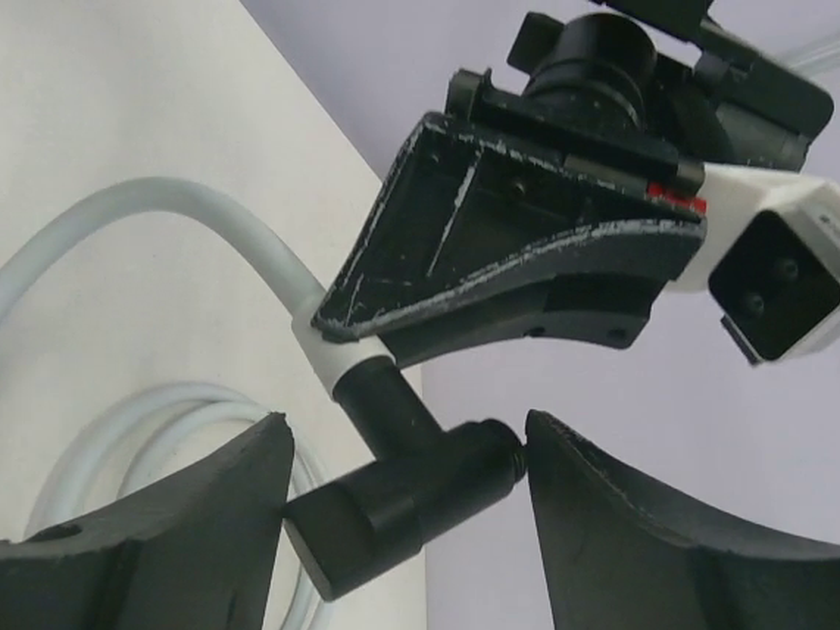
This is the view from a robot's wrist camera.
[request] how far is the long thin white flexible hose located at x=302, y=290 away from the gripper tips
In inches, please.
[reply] 2.4 inches, roughly.
